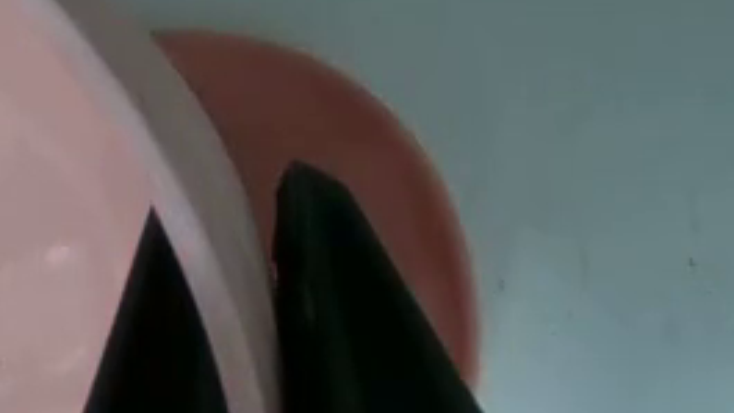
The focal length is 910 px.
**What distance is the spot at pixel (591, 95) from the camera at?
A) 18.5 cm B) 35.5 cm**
A)

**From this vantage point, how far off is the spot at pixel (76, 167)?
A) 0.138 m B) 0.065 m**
A)

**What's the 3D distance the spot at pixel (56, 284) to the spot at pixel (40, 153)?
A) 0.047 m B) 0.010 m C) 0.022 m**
C)

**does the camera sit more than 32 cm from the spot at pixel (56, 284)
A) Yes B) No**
B)

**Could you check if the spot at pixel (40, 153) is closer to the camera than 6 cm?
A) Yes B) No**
B)

